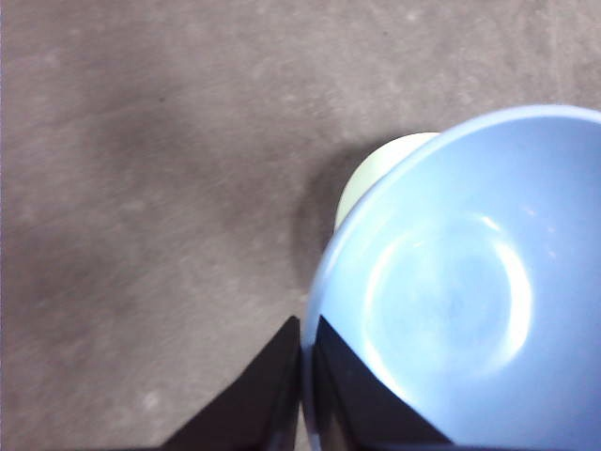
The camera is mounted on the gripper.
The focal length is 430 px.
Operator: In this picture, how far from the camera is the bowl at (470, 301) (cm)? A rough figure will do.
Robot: approx. 17 cm
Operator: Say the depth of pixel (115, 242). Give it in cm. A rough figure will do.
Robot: approx. 31 cm
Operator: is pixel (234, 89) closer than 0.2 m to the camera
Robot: no
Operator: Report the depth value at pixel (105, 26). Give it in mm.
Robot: approx. 350 mm
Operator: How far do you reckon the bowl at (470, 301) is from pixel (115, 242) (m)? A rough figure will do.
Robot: approx. 0.25 m
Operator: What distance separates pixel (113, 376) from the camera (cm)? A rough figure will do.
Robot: approx. 28 cm
